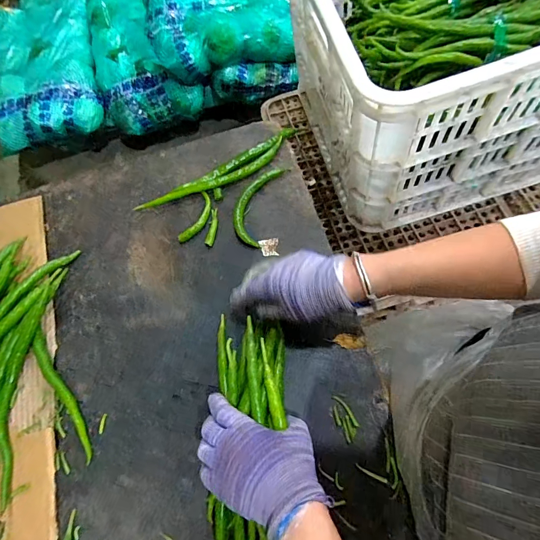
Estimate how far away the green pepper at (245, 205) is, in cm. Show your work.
Edges: (278, 168), (252, 248)
Real span ≈ 12.5 cm
Span in pixels = √((278 − 252)² + (248 − 168)²) = 84 px
Focal length ≈ 350 px
Depth = focal length × real span / span in pixels = 350 × 12.5 / 84 = 52.1 cm
